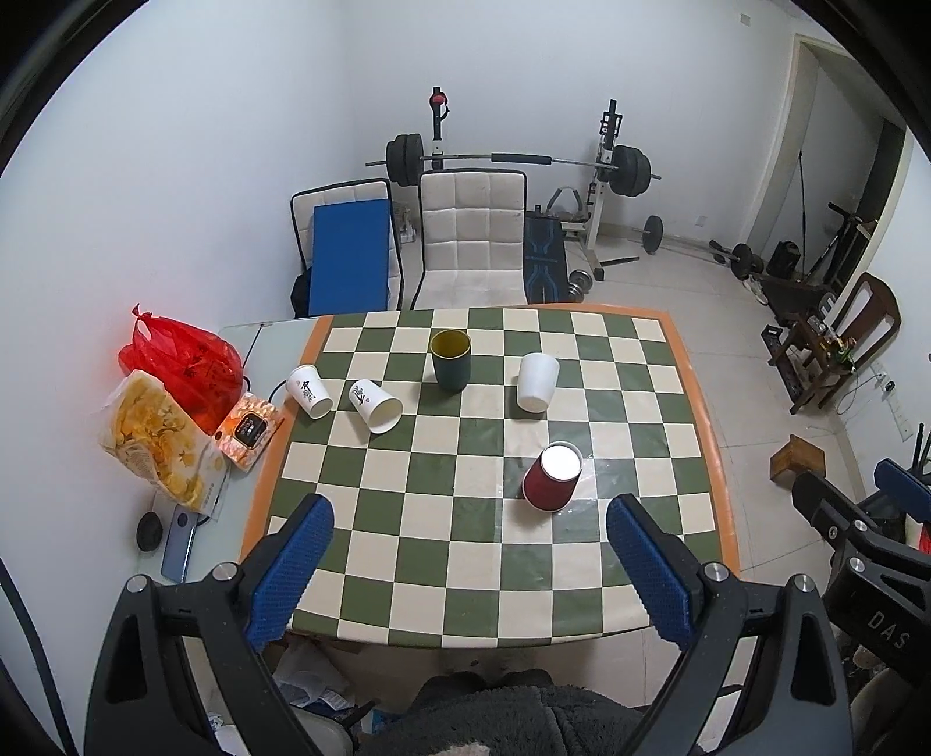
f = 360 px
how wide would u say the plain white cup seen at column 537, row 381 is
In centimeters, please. 7.0
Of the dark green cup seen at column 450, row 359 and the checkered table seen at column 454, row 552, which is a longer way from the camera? dark green cup
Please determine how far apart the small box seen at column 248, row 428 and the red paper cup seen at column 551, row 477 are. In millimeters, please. 544
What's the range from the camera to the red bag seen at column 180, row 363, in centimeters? 53.2
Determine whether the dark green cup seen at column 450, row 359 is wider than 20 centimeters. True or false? False
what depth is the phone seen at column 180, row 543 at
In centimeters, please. 48.6
